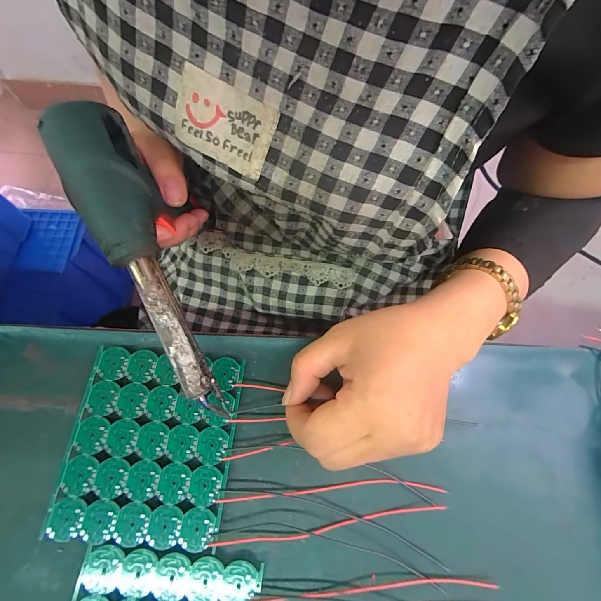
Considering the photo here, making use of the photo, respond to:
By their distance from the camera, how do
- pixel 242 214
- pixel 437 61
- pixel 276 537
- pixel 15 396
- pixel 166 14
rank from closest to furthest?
pixel 437 61, pixel 166 14, pixel 276 537, pixel 15 396, pixel 242 214

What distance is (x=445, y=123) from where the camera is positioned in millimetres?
139

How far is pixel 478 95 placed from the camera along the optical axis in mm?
129

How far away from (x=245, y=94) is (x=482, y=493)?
0.274 meters

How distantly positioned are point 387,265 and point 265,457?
200 mm

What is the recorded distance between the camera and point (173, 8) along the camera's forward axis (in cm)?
15.7

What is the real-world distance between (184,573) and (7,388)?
6.34 inches

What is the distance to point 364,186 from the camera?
0.537ft

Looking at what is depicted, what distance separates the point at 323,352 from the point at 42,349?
0.193 metres

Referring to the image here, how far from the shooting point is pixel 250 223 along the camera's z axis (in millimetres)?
271

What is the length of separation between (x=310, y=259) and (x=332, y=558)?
22.0 centimetres

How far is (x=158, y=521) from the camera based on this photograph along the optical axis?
17.6cm

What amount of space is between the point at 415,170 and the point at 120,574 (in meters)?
0.261

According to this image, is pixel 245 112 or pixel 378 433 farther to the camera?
pixel 245 112

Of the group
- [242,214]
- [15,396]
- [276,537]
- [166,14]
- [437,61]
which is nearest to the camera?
[437,61]

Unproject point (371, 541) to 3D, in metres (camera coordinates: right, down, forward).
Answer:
(0.043, 0.143, 0.182)

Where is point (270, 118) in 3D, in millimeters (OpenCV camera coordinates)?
(-16, -98, 168)

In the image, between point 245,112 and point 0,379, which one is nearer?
point 245,112

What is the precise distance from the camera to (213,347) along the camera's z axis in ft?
0.713

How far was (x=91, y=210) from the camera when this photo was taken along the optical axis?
0.522 feet

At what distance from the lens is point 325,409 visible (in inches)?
6.16

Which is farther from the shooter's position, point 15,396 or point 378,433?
point 15,396

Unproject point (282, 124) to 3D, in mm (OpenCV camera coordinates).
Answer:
(-9, -95, 168)
